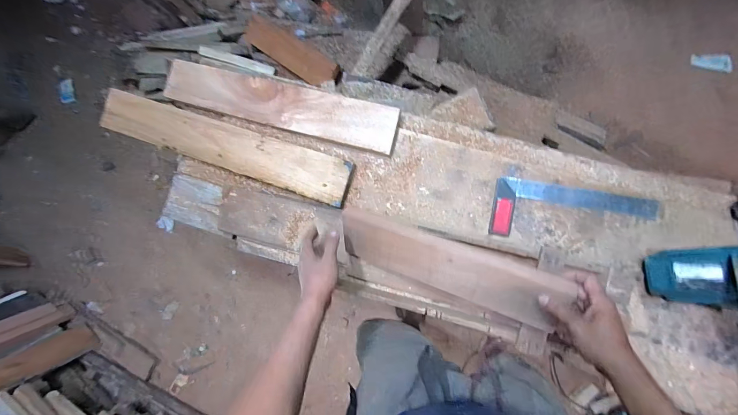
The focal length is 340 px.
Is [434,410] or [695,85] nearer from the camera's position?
[434,410]

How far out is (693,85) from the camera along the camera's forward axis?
1342 millimetres

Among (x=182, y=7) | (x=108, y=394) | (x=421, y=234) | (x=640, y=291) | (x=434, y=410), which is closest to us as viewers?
(x=434, y=410)

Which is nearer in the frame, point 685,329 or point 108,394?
point 685,329

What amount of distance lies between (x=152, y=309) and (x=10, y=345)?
1.690ft

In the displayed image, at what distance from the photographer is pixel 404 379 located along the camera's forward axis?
571 mm

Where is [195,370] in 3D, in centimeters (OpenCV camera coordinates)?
(-77.1, 72.6, 149.7)

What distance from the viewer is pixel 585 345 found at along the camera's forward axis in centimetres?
43.7

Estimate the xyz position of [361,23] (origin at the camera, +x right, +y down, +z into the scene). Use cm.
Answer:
(-3.5, -88.6, 162.1)

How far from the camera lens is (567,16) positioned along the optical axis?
151.0cm

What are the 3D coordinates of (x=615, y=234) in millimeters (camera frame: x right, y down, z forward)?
(493, 54, 676)

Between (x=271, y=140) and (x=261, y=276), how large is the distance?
2.852 ft

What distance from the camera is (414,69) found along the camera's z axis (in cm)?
116.1

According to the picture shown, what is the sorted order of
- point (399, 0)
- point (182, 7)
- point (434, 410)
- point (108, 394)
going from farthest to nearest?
1. point (108, 394)
2. point (182, 7)
3. point (399, 0)
4. point (434, 410)

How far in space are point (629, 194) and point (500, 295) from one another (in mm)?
375

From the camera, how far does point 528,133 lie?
44.47 inches

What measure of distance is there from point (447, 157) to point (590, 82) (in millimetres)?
1188

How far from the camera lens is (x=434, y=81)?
114.4cm

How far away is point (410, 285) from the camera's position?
2.260ft

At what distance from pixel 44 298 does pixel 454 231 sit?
1.874 metres

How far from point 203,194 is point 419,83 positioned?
83.7 centimetres

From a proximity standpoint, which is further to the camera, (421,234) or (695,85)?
(695,85)

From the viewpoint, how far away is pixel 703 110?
4.370 ft
